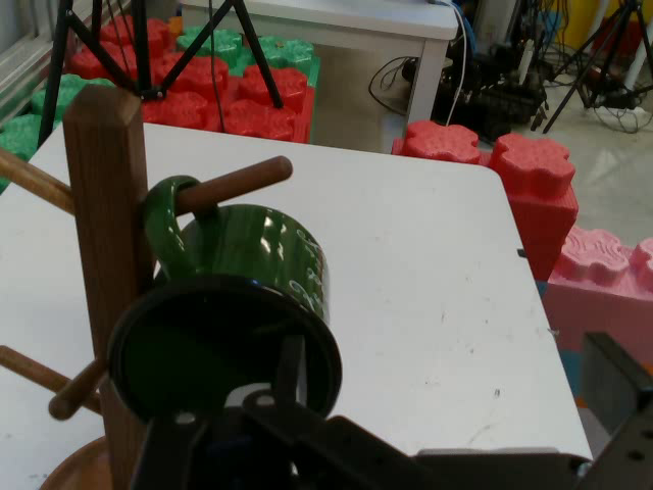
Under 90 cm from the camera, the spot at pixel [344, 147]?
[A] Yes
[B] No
[B] No
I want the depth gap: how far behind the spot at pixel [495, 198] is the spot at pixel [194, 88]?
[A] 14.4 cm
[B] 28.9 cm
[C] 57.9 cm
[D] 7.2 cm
[B] 28.9 cm
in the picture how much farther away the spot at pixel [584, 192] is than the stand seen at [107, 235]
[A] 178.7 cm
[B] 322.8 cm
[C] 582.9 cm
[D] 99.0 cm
[A] 178.7 cm
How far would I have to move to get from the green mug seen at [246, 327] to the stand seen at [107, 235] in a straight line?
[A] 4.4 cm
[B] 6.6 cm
[B] 6.6 cm
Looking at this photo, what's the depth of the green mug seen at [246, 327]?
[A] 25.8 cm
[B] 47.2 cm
[A] 25.8 cm
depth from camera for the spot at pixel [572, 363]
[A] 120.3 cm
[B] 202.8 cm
[A] 120.3 cm
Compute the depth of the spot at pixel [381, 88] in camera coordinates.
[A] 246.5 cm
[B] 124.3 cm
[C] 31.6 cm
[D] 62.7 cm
[A] 246.5 cm
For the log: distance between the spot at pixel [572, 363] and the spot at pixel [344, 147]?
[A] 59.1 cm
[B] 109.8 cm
[B] 109.8 cm
